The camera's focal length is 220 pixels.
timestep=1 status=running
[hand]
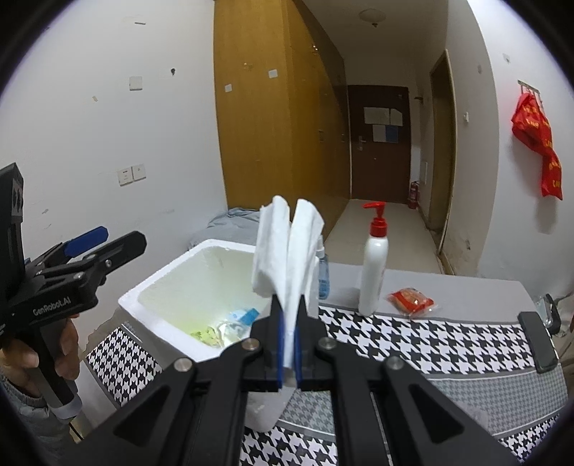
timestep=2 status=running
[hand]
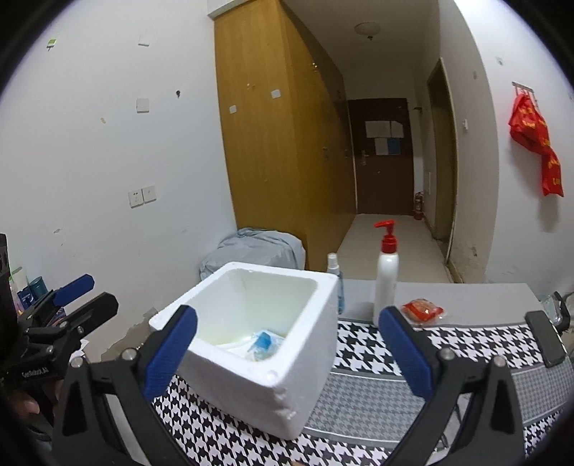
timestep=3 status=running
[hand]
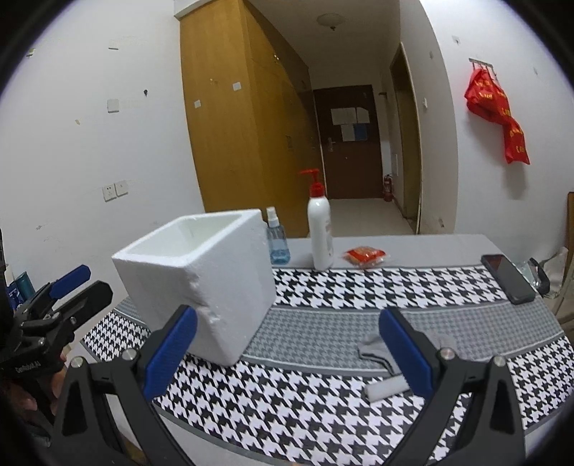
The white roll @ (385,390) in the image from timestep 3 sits 17.9 cm from the camera.
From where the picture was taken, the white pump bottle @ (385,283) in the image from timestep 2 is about 33.7 cm away.
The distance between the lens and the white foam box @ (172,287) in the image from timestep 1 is 24.9 cm.
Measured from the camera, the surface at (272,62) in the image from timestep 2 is 110.7 cm away.
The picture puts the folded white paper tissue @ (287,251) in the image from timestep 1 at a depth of 12.2 cm.
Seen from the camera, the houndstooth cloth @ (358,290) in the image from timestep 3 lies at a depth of 36.5 cm.
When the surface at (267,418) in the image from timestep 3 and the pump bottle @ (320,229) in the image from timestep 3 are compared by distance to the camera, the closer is the surface at (267,418) in the image from timestep 3.
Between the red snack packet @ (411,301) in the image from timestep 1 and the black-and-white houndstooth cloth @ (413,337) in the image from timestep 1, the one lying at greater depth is the red snack packet.
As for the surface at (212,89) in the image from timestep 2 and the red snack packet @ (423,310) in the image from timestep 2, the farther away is the surface at (212,89) in the image from timestep 2.
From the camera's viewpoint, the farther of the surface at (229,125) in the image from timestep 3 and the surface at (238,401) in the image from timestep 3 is the surface at (229,125) in the image from timestep 3.
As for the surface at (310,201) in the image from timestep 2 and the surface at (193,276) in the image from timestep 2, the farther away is the surface at (310,201) in the image from timestep 2.
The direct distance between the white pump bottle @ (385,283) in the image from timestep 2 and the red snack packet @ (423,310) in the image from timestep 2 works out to 11.9 cm.
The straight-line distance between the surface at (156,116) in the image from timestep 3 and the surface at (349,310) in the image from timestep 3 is 160.9 cm.
